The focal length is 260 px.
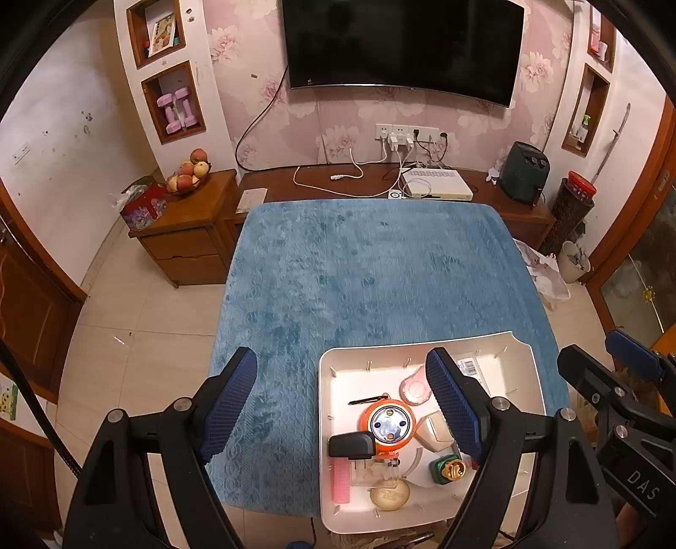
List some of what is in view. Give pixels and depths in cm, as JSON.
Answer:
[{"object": "white tray", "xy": [524, 380], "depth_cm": 30.0}]

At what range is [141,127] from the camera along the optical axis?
142.2 cm

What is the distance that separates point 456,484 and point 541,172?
138.2 cm

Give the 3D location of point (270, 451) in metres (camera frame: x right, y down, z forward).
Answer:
(-0.100, 0.246, 0.312)

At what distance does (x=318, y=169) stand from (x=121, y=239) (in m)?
1.75

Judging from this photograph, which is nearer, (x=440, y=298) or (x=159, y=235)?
(x=440, y=298)

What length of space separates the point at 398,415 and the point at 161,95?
1.52 meters

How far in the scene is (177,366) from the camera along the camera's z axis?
40.55 inches

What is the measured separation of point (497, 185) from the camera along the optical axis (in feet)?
3.92

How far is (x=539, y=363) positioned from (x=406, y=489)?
0.33 meters

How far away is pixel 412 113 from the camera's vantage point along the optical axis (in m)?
1.03

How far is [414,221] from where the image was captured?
0.57m

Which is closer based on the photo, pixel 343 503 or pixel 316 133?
pixel 343 503

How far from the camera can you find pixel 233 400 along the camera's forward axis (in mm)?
87

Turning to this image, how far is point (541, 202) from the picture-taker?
1.13m

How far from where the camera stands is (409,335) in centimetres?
41.5

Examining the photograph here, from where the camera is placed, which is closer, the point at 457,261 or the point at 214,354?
the point at 214,354

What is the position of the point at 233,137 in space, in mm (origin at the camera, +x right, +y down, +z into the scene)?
(-540, -740, 1097)
